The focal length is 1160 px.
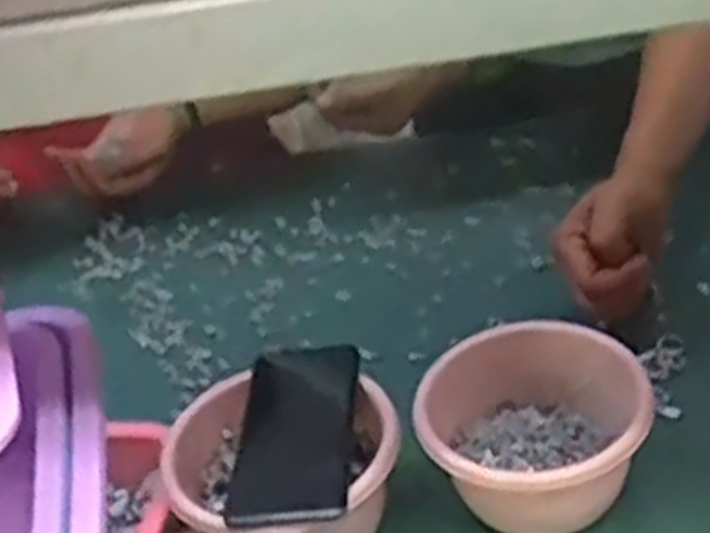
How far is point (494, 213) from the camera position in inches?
40.46

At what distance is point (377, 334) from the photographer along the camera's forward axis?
933mm

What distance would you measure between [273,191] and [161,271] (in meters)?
0.161

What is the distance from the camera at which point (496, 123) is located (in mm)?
1092

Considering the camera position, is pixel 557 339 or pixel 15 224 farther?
pixel 15 224

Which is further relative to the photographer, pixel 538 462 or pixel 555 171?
pixel 555 171

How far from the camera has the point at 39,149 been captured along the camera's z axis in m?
1.113

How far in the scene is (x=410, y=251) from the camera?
99.9cm

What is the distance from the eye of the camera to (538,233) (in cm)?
97.1

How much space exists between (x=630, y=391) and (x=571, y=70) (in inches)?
13.88

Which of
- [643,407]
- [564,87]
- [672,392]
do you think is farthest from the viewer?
[564,87]

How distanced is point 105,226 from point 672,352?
0.548 metres

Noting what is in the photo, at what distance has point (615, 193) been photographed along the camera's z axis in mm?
811

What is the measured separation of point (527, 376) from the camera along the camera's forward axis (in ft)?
2.543

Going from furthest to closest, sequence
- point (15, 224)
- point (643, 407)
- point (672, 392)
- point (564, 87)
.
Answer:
point (15, 224) → point (564, 87) → point (672, 392) → point (643, 407)

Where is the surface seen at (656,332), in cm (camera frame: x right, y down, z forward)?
(22.8, 5.0, 86.4)

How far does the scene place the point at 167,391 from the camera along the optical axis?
35.88 inches

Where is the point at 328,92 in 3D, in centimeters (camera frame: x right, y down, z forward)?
(-2.2, -15.0, 101.7)

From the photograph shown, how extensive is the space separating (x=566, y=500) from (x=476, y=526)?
0.071m

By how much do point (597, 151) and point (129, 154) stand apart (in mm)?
445

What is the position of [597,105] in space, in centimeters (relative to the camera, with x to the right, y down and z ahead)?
(21.0, -14.0, 99.8)

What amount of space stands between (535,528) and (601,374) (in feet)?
0.369
